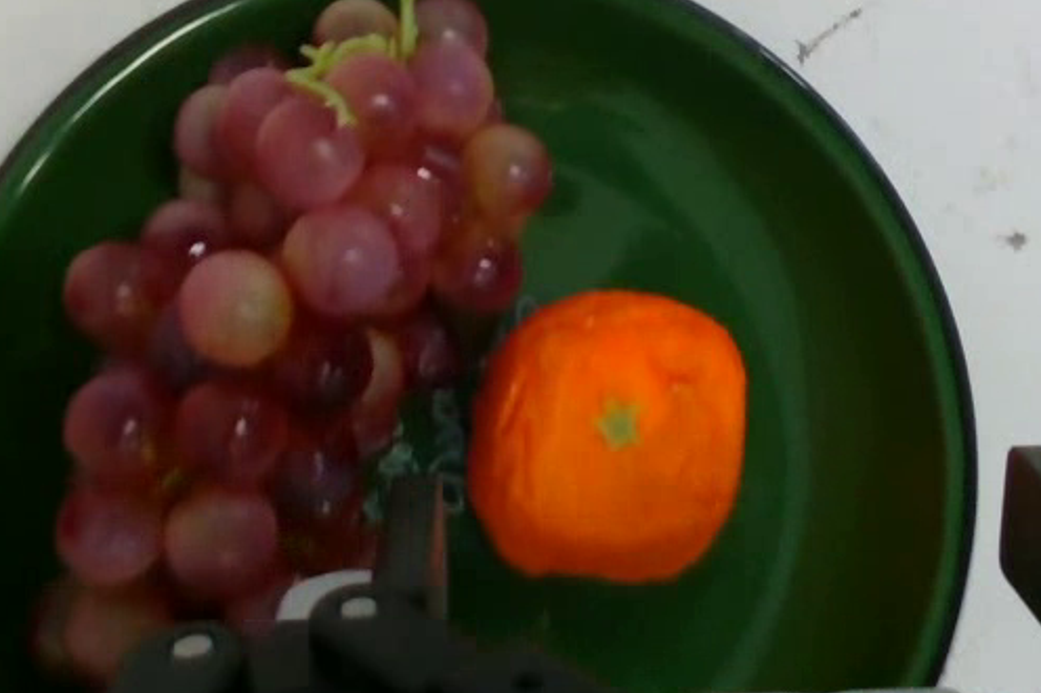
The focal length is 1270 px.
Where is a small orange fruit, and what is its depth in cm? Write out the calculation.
Location: (609, 412)
Edges: (606, 292), (606, 578)
Size in the image = 578 - 292 = 286 px
Physical size ≈ 5.8 cm
Distance = focal length × physical size / size in the image = 1270 × 5.8 / 286 = 25.8 cm
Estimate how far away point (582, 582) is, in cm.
28.8
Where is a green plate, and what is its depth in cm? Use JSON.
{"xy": [712, 183], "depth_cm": 30.3}
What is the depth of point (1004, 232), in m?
0.318
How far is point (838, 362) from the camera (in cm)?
29.4
